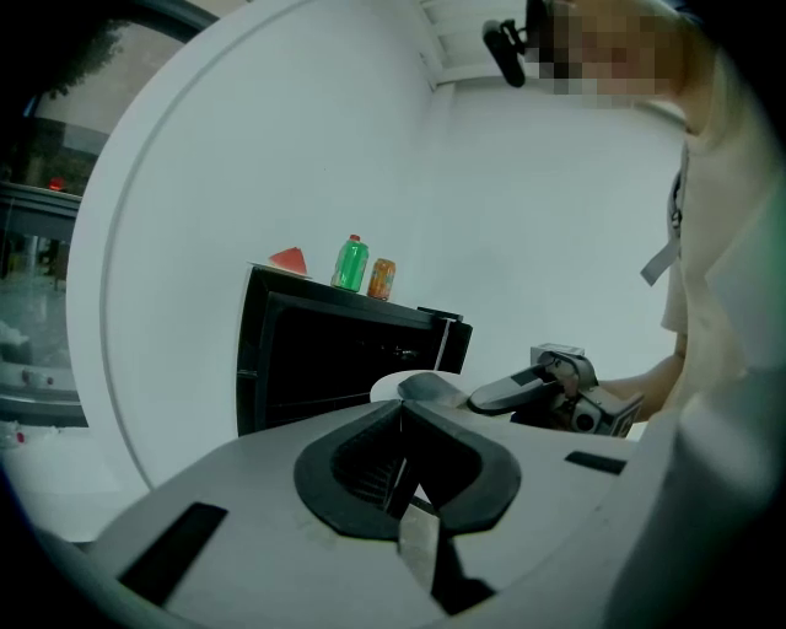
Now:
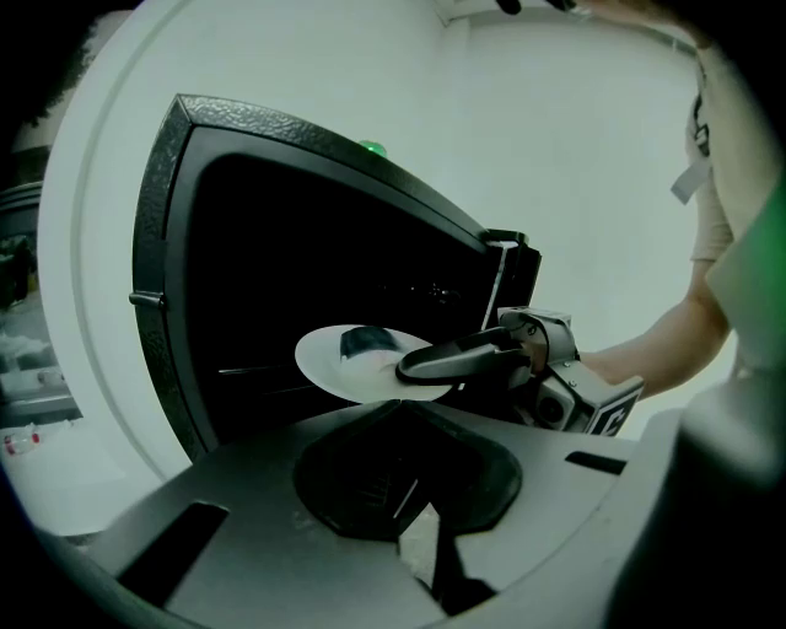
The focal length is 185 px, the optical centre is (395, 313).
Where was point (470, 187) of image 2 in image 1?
[438, 253]
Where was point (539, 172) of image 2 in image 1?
[495, 241]
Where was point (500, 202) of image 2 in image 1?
[461, 267]
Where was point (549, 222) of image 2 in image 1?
[500, 284]
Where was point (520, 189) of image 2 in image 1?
[477, 256]
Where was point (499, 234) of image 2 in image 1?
[444, 313]
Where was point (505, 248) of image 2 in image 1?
[448, 321]
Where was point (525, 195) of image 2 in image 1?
[481, 262]
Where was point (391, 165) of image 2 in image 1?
[367, 299]
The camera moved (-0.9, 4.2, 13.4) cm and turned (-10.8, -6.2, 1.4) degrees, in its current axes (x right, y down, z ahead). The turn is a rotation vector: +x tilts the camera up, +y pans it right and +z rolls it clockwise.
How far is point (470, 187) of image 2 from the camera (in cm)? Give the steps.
In image 1: (438, 253)
Lens distortion: too large to triangulate
Depth by eye ≈ 56.1 cm
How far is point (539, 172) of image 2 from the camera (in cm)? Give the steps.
In image 1: (495, 241)
Lens distortion: too large to triangulate
Depth by eye ≈ 43.1 cm
